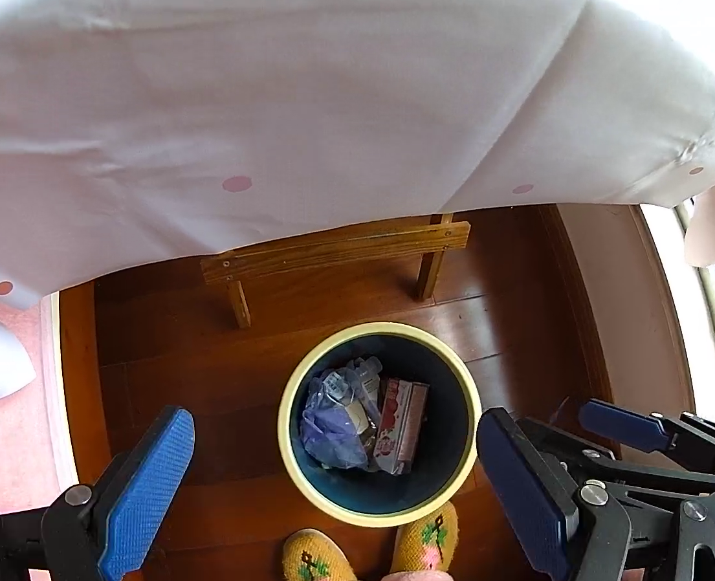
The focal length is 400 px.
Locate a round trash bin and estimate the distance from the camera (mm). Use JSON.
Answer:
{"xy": [378, 423], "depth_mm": 628}

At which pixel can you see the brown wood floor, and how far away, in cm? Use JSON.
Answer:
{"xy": [214, 395], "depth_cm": 73.6}

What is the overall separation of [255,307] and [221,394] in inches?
7.50

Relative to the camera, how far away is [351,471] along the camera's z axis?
658 millimetres

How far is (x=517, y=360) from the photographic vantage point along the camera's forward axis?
837mm

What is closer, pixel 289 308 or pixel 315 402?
pixel 315 402

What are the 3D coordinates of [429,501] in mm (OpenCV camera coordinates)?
(110, 306, 522)

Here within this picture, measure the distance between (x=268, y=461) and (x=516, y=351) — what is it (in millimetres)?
581

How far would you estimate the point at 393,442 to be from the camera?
2.049 feet

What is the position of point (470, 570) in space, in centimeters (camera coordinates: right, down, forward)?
(26.2, 61.0, 69.8)

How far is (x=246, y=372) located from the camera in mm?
758

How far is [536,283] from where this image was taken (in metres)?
0.895

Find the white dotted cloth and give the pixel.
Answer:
(214,59)

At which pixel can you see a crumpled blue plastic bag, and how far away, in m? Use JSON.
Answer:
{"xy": [331, 427], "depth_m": 0.616}

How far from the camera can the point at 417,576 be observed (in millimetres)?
592

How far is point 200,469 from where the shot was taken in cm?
69.4

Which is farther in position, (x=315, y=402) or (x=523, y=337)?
(x=523, y=337)

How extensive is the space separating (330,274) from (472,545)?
0.675 metres

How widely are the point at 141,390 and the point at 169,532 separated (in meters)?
0.309

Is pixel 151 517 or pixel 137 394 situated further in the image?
pixel 137 394

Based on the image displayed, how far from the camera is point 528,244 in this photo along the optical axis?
92.0 centimetres
